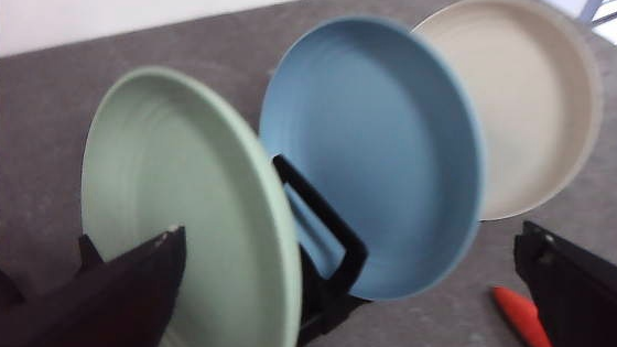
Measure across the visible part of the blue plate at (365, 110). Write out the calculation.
Actual size ≈ 20.0 cm
Edges: (313, 31), (452, 269)
Size in the image = sqrt((452 - 313)^2 + (269 - 31)^2) = 276 px
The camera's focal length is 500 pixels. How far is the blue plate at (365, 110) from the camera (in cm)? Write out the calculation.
Distance from the camera = focal length * actual size / size in the image = 500 * 20.0 / 276 = 36.2 cm
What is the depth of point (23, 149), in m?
0.448
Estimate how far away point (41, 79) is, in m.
0.516
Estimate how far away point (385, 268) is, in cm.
36.3
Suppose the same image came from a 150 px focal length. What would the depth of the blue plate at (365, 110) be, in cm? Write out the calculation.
Distance from the camera = focal length * actual size / size in the image = 150 * 20.0 / 276 = 10.9 cm
